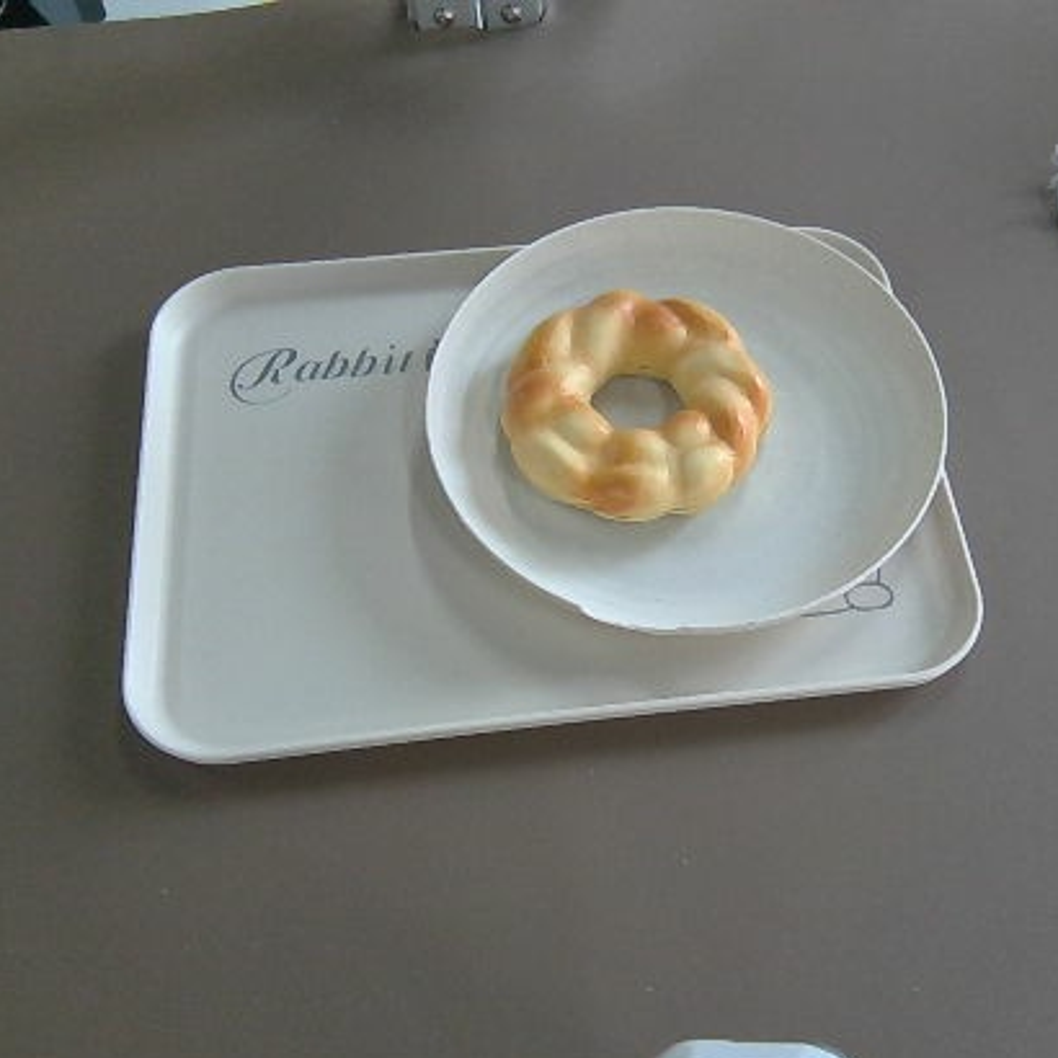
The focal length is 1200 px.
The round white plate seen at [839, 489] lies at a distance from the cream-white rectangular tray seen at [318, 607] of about 204 millimeters.
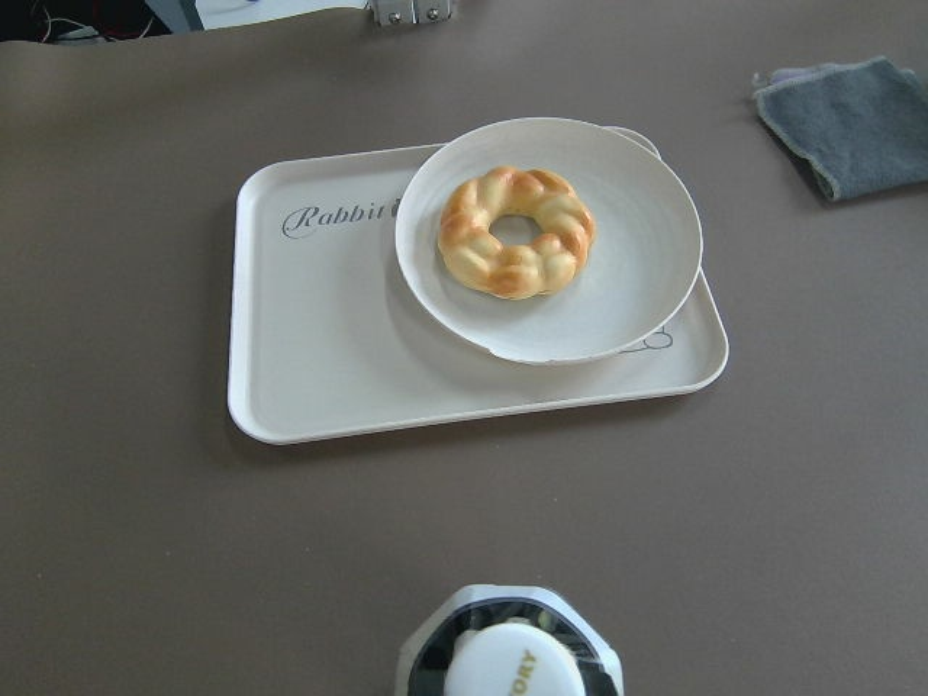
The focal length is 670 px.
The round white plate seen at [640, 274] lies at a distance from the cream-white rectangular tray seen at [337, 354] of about 206 millimeters.
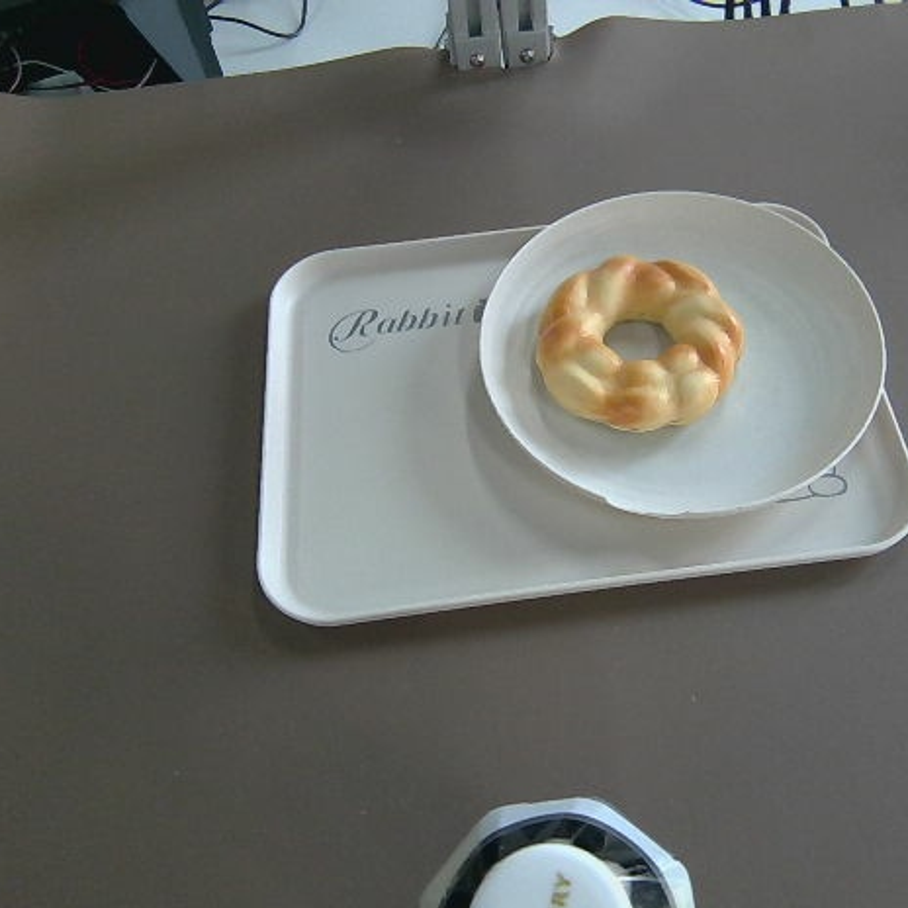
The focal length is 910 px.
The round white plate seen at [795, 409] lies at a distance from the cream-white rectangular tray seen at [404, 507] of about 199 millimeters.
